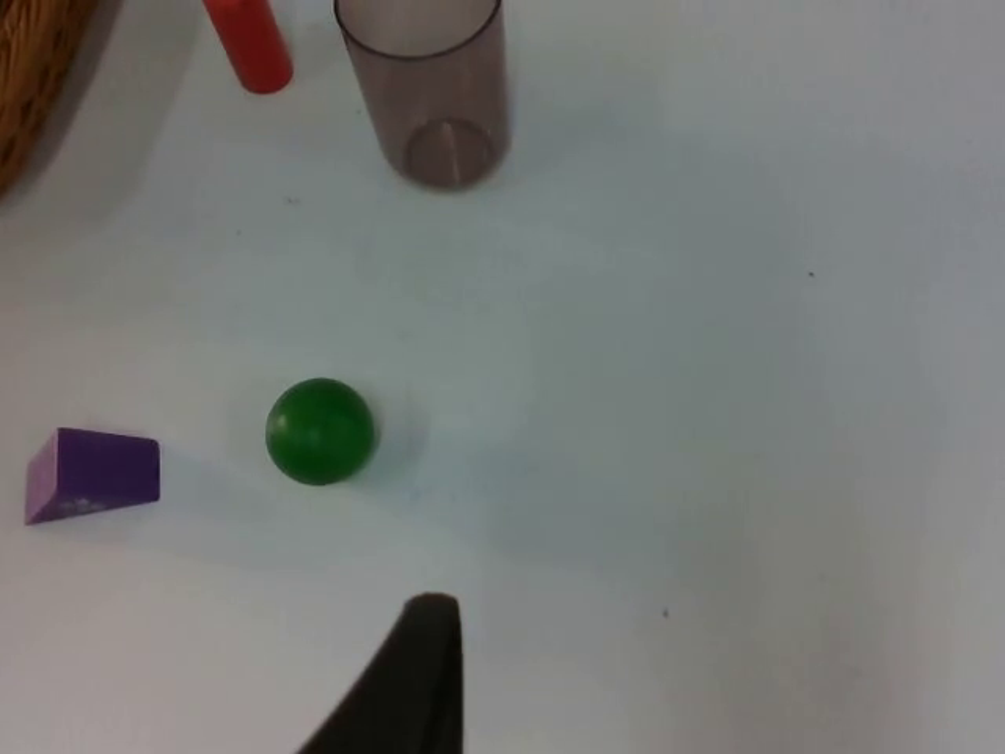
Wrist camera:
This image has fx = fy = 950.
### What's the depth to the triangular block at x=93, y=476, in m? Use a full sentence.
The depth of the triangular block at x=93, y=476 is 0.395 m.

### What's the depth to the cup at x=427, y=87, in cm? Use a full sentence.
In camera coordinates, the cup at x=427, y=87 has a depth of 39.6 cm.

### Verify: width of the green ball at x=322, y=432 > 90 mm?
Nope.

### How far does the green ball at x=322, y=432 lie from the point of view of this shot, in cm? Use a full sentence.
The distance from the camera to the green ball at x=322, y=432 is 38.3 cm.

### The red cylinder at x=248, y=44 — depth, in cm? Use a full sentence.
The red cylinder at x=248, y=44 appears at a camera distance of 47.5 cm.

